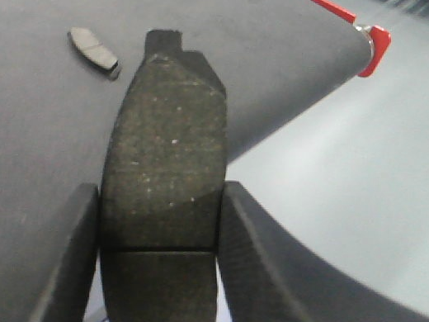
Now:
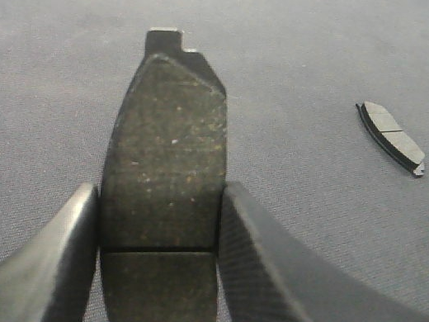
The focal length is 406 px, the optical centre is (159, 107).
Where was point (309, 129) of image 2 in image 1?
[19, 63]
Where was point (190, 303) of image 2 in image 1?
moved
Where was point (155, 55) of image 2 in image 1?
moved
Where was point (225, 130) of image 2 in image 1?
moved
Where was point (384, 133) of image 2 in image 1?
[84, 50]
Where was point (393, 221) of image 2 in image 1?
[86, 119]
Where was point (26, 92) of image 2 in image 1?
out of view
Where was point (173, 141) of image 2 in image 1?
moved
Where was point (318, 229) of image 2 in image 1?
[13, 145]
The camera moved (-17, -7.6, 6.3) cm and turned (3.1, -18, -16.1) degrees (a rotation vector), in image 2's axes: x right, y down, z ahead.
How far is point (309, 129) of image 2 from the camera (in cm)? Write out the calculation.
Match in image 1: (19, 63)
Lens distortion: small
Without the rotation = (19, 63) rotated by (-3.1, 18, 16.1) degrees = (164, 69)
Shift in x = 164 - 309 = -145 px
Pixels from centre = 164 - 159 = 5 px
Depth = (focal length × move right - pixels from centre × move ahead) / shift = (406 × (-17) - 5 × 6.3) / (-145) = (-6902 - 31.5) / (-145) = -6933.5 / (-145) = 47.8 cm
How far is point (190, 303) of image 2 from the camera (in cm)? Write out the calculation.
Match in image 1: it moved, so can't triangulate
Depth ≈ 10.8 cm
